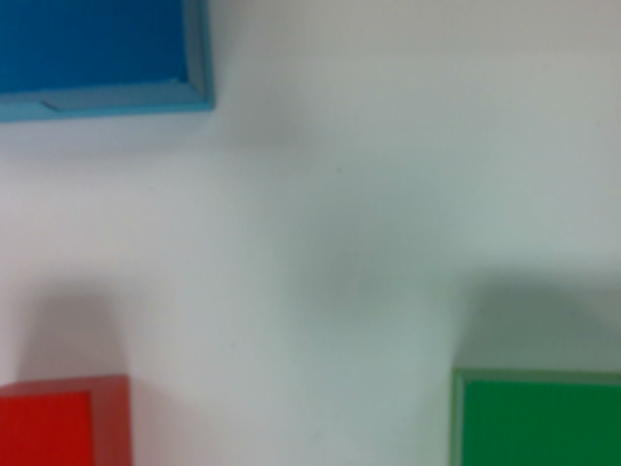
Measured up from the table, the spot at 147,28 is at 3 centimeters.
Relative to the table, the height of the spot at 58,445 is 3 centimeters.
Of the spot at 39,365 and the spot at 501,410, the spot at 39,365 is lower.
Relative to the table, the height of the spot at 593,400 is 3 centimeters.
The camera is 18 centimeters above the table.
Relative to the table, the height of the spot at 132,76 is 3 centimeters.
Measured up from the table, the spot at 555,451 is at 3 centimeters.
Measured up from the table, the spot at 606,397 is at 3 centimeters.
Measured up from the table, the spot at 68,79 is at 3 centimeters.
